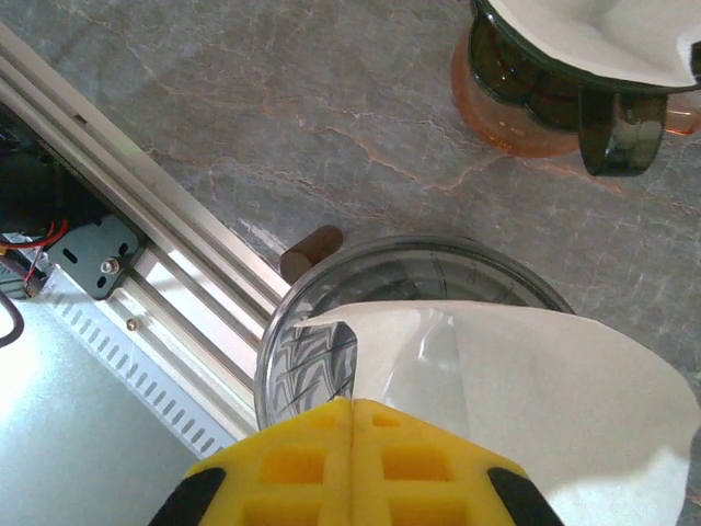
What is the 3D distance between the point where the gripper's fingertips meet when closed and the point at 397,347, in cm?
2.9

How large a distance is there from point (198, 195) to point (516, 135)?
227 millimetres

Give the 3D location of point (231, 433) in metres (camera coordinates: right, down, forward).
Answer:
(-0.098, 0.139, 0.339)

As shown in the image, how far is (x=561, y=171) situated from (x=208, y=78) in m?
0.25

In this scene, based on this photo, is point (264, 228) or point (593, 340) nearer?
point (593, 340)

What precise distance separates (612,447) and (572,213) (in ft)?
0.61

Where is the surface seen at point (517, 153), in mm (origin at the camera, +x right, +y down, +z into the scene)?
(100, -65, 263)

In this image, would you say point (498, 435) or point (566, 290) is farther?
point (566, 290)

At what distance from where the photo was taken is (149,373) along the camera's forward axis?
1.151ft

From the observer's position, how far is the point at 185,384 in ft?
1.13

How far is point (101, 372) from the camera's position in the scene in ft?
1.19

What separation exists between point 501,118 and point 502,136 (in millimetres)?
10

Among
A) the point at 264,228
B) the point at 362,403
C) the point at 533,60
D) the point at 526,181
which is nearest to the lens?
the point at 362,403

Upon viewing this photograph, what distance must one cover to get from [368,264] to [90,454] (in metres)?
0.38

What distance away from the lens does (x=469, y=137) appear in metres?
0.28

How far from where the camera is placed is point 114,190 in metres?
0.33

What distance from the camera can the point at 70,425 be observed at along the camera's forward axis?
37.7 cm

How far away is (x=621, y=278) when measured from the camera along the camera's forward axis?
26.7 centimetres

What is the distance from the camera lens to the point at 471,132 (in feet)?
0.91

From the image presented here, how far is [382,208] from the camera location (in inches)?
11.59

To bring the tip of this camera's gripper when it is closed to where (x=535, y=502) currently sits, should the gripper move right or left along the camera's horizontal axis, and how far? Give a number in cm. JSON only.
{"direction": "right", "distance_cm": 2.3}

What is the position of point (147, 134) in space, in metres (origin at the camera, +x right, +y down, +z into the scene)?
(-0.159, -0.096, 0.326)

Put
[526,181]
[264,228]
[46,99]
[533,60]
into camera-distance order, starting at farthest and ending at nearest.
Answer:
[46,99] > [264,228] > [526,181] > [533,60]

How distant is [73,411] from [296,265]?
11.81 inches

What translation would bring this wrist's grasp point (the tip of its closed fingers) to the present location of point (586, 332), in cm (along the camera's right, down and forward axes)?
(6.4, -1.5, 2.4)

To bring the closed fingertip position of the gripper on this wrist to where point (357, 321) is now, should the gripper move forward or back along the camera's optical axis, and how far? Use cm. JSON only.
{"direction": "forward", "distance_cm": 2.7}
